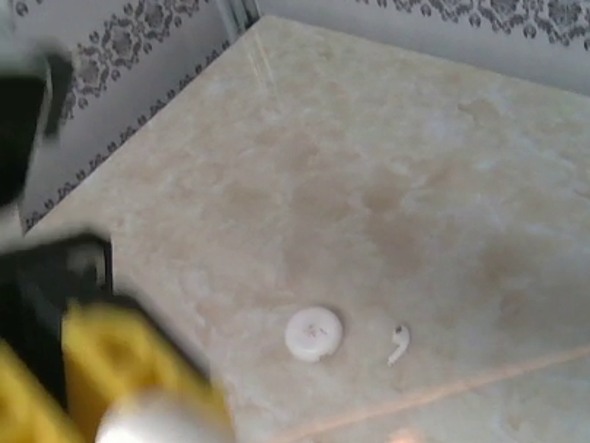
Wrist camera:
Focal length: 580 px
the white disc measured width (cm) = 5
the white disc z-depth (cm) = 48
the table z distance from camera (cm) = 52
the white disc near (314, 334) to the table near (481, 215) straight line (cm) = 19
